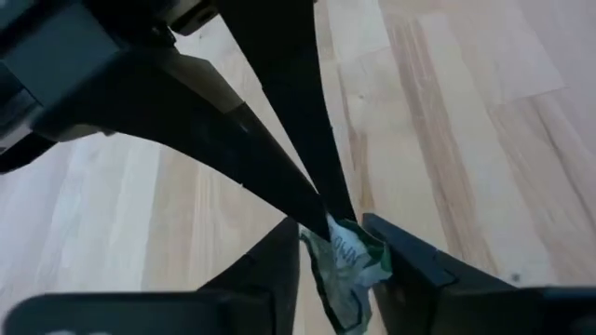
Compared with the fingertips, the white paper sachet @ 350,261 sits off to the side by 0.4 centimeters to the right.
